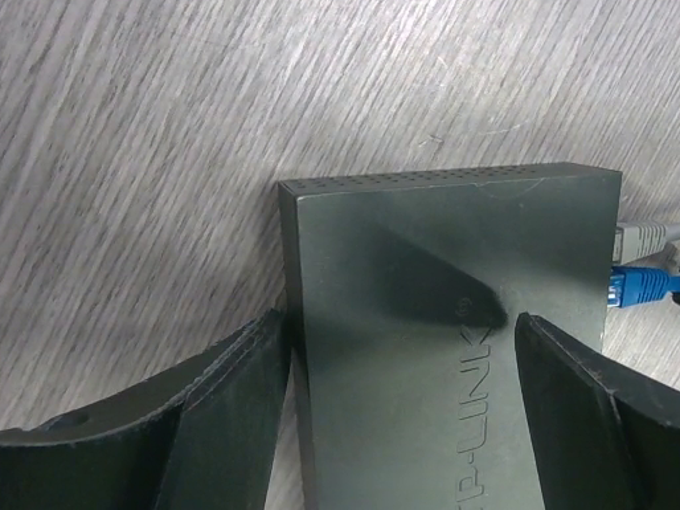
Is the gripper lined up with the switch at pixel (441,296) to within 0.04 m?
yes

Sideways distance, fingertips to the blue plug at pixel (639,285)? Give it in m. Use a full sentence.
To line the gripper up with the blue plug at pixel (639,285), it needs to move 0.083 m right.

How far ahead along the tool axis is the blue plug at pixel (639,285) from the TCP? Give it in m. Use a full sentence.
The fingertips would draw level with the blue plug at pixel (639,285) after a forward move of 0.028 m.

